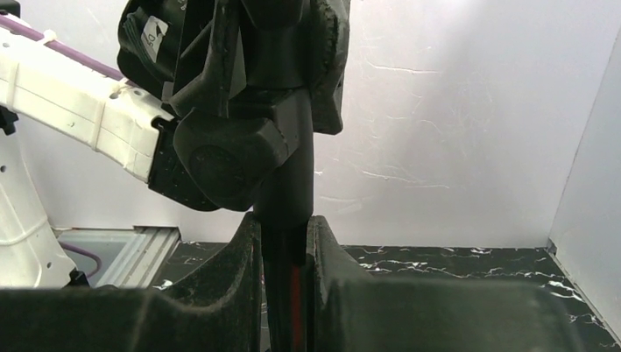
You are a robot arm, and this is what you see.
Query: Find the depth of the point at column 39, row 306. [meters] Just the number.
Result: 0.033
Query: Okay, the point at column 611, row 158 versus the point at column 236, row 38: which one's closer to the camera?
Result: point at column 236, row 38
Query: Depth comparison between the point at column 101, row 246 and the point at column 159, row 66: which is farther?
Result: point at column 101, row 246
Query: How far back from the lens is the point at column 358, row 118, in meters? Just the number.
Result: 0.645
